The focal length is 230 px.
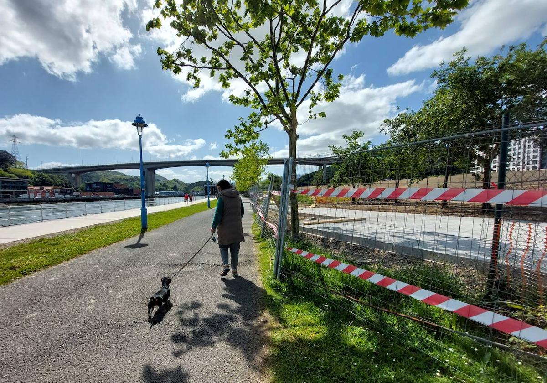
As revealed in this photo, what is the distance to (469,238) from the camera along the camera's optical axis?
6.06m

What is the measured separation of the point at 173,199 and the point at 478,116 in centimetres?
6077

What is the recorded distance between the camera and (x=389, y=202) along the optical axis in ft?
12.1

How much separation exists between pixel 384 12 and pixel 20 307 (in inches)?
295

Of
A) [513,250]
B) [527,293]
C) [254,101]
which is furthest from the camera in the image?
[254,101]

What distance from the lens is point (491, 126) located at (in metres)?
8.42

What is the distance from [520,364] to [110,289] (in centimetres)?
540

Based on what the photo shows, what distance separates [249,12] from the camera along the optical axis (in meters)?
5.14

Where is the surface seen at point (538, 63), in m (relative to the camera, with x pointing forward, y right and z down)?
(7.58, 8.63, -4.18)

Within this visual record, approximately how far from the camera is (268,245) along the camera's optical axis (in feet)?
23.5

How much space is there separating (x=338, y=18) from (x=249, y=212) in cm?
1795

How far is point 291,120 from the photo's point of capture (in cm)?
636

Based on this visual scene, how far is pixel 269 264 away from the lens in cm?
542

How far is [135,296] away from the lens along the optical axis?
381 centimetres

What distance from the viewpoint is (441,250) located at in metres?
4.94

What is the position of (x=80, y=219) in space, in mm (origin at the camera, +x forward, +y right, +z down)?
(14273, -11805, 1746)

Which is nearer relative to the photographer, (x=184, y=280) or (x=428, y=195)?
(x=428, y=195)

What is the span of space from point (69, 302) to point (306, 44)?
772 cm

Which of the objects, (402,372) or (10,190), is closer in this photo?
(402,372)

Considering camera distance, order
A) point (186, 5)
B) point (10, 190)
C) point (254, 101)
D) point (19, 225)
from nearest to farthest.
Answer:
point (186, 5)
point (254, 101)
point (19, 225)
point (10, 190)

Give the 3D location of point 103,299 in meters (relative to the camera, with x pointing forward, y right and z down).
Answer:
(3.68, -2.69, 1.71)

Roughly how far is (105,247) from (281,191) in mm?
6205

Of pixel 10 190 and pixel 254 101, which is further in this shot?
pixel 10 190
